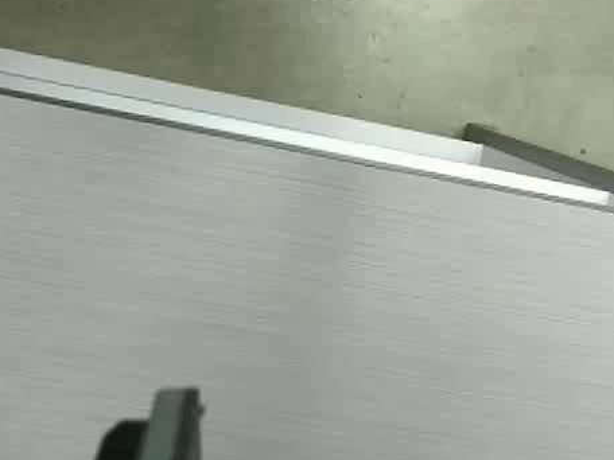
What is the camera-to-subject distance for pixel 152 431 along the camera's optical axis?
0.141 m

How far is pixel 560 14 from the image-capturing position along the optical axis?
5.255ft

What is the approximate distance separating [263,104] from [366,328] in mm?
837

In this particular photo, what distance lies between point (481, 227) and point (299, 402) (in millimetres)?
171

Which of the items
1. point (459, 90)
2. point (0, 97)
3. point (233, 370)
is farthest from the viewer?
point (459, 90)

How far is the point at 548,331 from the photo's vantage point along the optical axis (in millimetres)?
693

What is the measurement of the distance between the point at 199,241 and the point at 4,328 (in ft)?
0.449

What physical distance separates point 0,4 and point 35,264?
95.3cm

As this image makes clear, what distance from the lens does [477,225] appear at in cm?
66.7

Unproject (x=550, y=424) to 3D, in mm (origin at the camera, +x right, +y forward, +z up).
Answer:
(175, 709, -141)

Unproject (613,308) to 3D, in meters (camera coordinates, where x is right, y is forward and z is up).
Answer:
(0.215, 0.698, -0.056)

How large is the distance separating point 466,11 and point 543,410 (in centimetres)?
99.2

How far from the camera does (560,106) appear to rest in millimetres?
1633

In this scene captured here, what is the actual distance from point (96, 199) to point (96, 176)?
1.4 centimetres

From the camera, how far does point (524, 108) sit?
162.5 centimetres

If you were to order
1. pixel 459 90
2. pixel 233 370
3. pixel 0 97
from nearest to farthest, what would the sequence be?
pixel 0 97, pixel 233 370, pixel 459 90

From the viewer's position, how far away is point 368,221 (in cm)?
65.3

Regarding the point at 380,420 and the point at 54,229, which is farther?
the point at 380,420

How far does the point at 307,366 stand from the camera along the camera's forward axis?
0.666 metres

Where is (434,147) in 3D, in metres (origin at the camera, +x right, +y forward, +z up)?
(0.185, 1.461, 0.119)

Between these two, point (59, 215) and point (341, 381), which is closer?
point (59, 215)

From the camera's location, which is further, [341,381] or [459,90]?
[459,90]

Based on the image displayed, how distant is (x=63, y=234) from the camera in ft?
2.033
